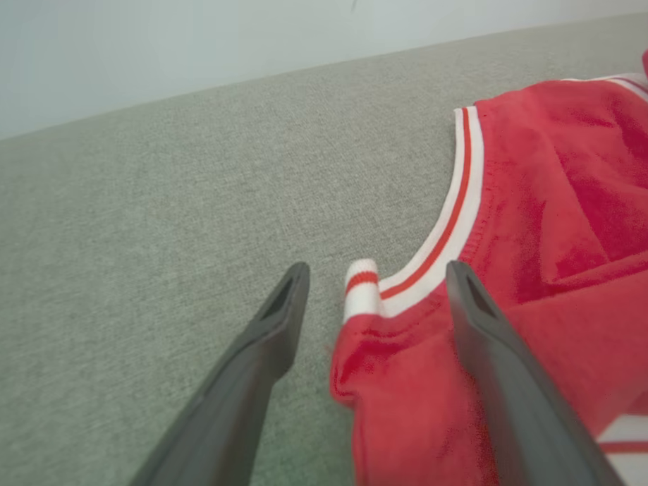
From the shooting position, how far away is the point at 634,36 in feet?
0.99

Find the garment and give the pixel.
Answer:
[593,275]

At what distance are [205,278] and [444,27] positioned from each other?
0.51 meters

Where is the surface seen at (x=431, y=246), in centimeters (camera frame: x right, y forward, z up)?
(4.4, 13.4, -0.1)

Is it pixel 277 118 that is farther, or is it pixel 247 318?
pixel 277 118

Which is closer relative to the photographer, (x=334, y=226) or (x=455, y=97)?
(x=334, y=226)

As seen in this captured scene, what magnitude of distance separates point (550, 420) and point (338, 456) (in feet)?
0.20

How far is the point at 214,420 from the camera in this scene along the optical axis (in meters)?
0.06

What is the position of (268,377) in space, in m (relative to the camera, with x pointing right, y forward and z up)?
(-0.013, 0.080, -0.032)

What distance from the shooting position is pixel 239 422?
0.07 metres

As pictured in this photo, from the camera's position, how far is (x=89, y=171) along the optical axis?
0.638 feet

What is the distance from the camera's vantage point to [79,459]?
0.10 metres

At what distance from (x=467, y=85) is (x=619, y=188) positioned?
137mm

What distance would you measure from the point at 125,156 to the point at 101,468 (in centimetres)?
15.6

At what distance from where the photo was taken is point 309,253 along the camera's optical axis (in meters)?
0.14

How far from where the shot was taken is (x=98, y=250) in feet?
0.50

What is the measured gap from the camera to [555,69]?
9.64 inches

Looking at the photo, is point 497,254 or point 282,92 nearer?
point 497,254
